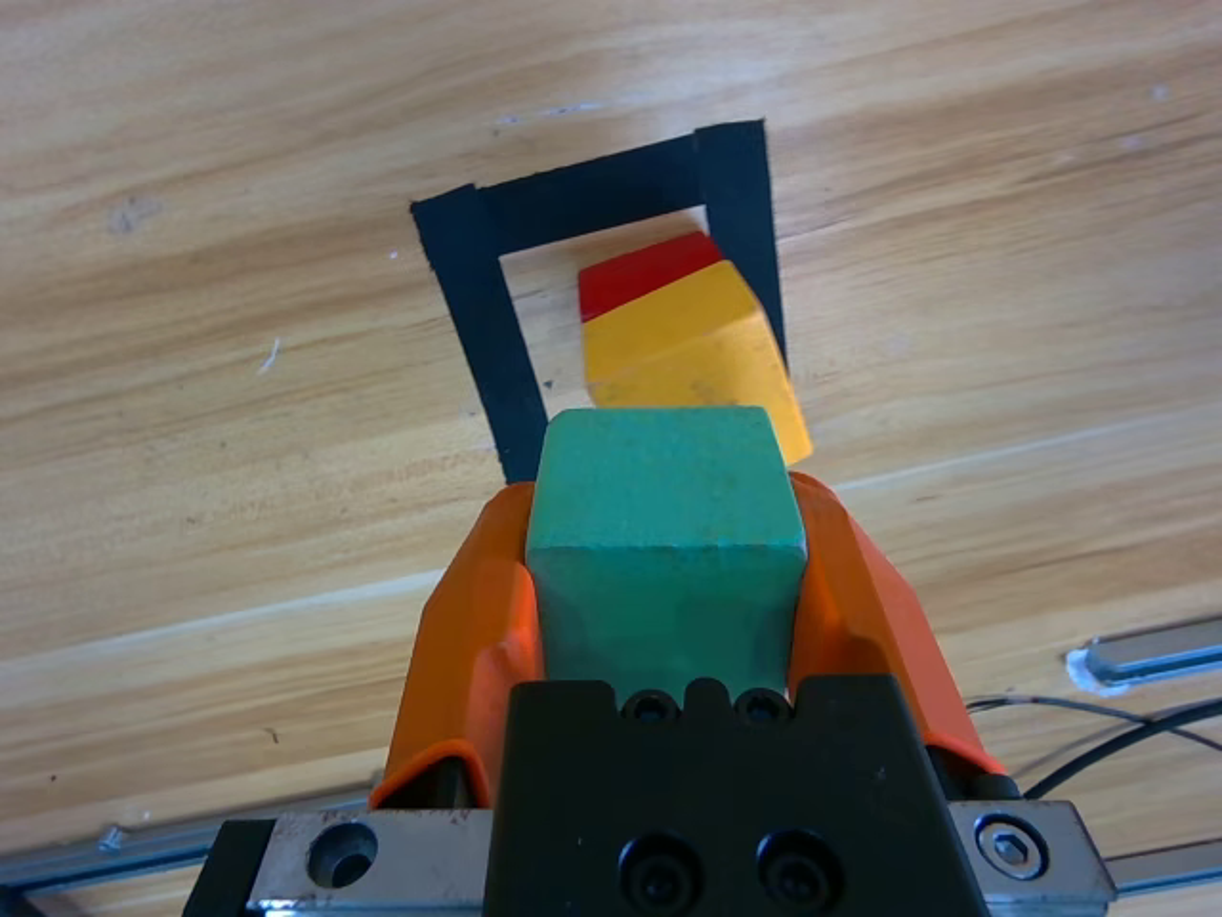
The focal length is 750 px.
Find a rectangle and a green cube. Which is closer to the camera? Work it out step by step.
Rectangle: pixel (472, 291), depth ≈ 22.8 cm
Green cube: pixel (663, 541), depth ≈ 11.2 cm
Compare the depths: 11.2 < 22.8
Answer: green cube
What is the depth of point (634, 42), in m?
0.195
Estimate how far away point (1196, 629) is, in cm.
32.5
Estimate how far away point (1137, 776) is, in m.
0.388
